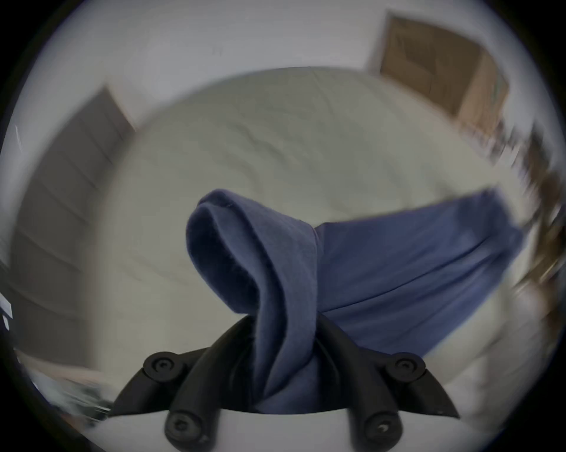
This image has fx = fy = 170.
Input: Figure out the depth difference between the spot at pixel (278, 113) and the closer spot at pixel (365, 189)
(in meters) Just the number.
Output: 0.131
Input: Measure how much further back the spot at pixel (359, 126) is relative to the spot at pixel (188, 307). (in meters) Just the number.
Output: 0.108
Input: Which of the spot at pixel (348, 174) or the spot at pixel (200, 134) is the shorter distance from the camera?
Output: spot at pixel (348, 174)
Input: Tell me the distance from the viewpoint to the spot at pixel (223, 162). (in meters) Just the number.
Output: 0.305
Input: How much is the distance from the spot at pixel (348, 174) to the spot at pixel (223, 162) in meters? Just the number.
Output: 0.235
